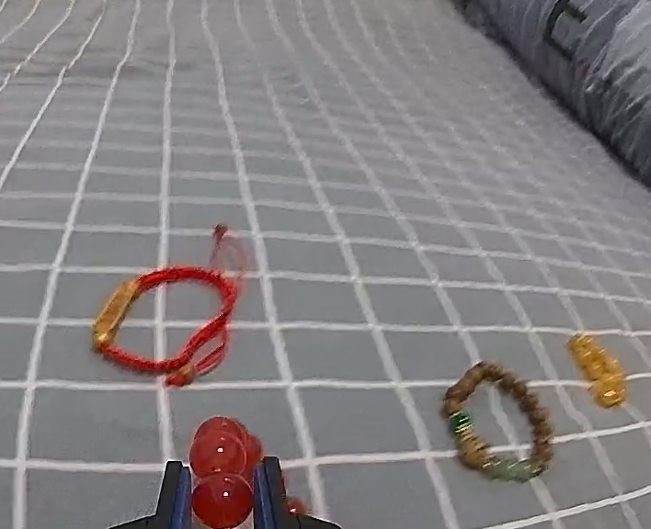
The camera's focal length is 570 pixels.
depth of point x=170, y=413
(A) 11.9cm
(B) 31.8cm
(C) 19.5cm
C
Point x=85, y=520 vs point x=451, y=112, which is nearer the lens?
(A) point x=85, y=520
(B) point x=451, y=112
A
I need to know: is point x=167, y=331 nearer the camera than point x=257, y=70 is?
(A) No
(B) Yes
B
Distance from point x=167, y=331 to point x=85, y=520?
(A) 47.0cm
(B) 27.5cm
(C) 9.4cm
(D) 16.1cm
C
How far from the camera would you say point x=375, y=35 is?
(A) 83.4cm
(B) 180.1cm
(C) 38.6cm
A
